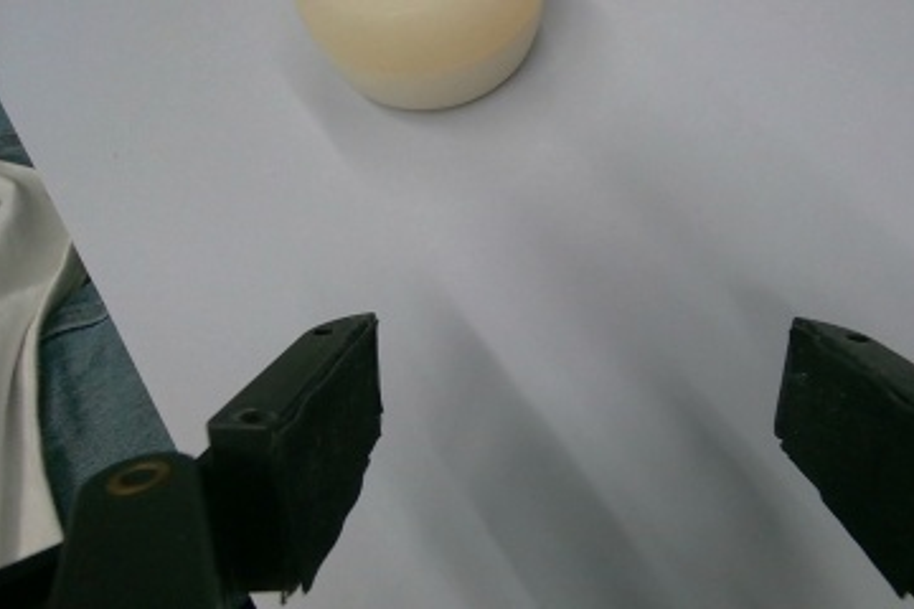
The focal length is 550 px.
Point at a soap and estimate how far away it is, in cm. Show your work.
Pixel: (422, 41)
Endpoints: (328, 55), (524, 55)
Size in pixels = 524 - 328 = 196 px
Real size ≈ 5.1 cm
Depth = focal length * real size / size in pixels = 550 * 5.1 / 196 = 14.3 cm
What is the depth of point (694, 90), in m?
0.149
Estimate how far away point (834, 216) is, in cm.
13.2
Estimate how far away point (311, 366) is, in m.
0.075
